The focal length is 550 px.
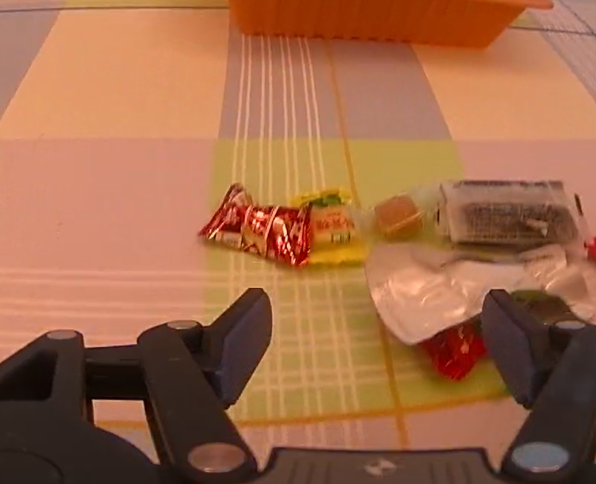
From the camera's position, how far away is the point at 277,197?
0.291 m

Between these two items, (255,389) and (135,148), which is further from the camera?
(135,148)

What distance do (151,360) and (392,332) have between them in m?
0.164

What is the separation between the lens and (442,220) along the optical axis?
26.9cm

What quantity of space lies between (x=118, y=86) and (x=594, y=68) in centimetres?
40.2

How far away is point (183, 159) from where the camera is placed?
0.995 feet

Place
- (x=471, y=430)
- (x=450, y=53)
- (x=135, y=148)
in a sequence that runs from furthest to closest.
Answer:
1. (x=450, y=53)
2. (x=135, y=148)
3. (x=471, y=430)

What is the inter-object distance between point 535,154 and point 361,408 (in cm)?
21.8

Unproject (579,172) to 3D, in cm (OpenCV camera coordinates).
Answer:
(18.3, -4.2, 32.6)

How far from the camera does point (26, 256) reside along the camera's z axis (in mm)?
248

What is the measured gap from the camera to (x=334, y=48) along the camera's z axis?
400 mm

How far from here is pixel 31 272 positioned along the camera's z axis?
242 millimetres

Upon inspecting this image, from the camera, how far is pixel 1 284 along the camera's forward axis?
235 mm

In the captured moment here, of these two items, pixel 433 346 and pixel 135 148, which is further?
pixel 135 148

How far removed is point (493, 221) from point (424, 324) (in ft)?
0.256

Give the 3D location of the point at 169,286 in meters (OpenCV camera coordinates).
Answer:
(-0.058, 0.021, 0.247)

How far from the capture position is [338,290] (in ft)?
0.831

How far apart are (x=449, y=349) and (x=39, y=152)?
0.244 meters

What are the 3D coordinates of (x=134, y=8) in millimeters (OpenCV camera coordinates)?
(-140, -187, 415)

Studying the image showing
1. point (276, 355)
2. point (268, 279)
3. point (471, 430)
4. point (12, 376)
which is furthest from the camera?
point (268, 279)

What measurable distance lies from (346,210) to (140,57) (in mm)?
204

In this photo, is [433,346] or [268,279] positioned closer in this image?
[433,346]

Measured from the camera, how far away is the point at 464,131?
345 millimetres
